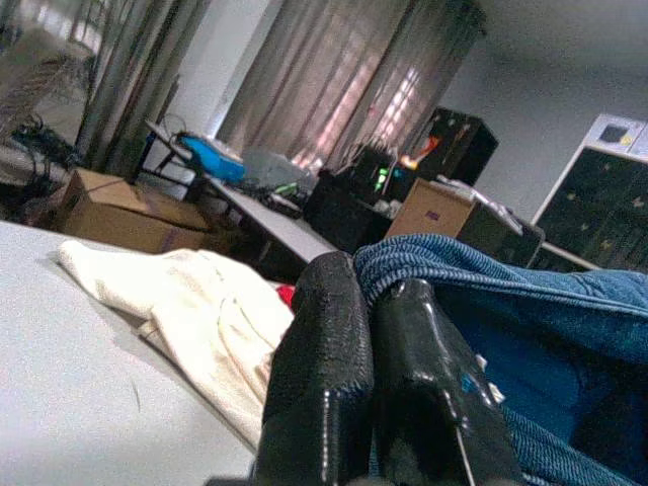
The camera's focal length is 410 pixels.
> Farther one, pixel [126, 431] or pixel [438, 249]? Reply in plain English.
I'd go with pixel [126, 431].
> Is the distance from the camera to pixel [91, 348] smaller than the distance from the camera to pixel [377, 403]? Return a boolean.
False
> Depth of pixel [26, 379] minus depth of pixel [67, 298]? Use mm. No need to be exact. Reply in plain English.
Around -103 millimeters, I think.
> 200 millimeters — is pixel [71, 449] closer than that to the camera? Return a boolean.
False
